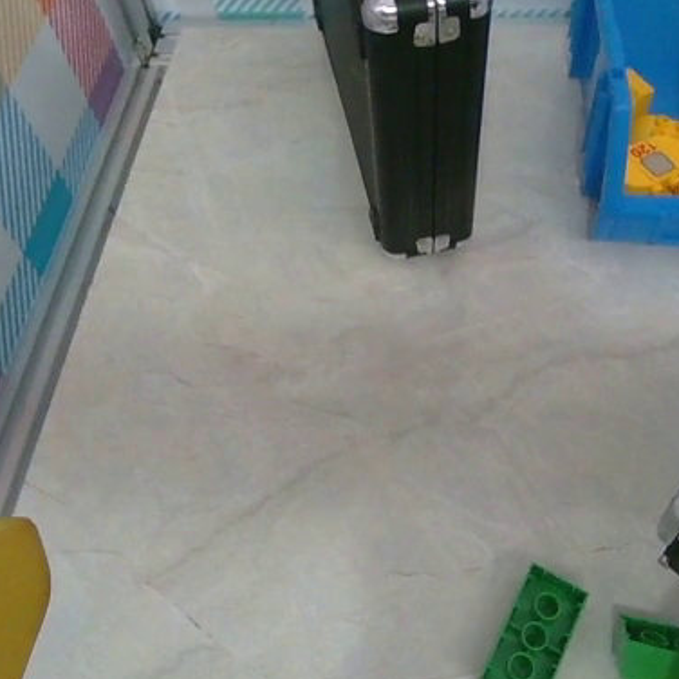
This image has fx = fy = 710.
The in-plane displacement between the gripper axis and the black case seen at (403, 0) amounts to 0.3 inches right and 1.9 inches up.
Ignoring sideways offset, the black case seen at (403, 0) is ahead of the fingertips along the gripper's axis by 11.5 inches.
